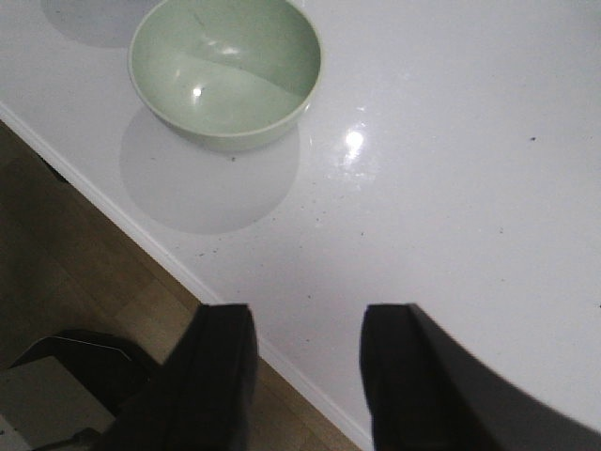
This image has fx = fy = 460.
Please compare point 438,428 and point 238,231 and say which is nearer to the camera. Tell me briefly.

The nearer one is point 438,428.

Estimate depth: point 162,195. I need it in cm. Tell me briefly.

That's 34.1 cm.

Tell me how far into the scene point 441,59 sits, measured from the camera. I need it in cm. Tell me briefly.

Looks like 41.4 cm.

What's the range from the camera to point 334,31? I need it in cm. Tell me briefly.

The camera is 41.7 cm from point 334,31.

What's the distance from my viewpoint to point 463,140? I need it in cm. Tell me briefly.

I'd estimate 38.0 cm.

Say the depth of point 451,189. I need it in cm. Tell me briefly.

36.1 cm, roughly.

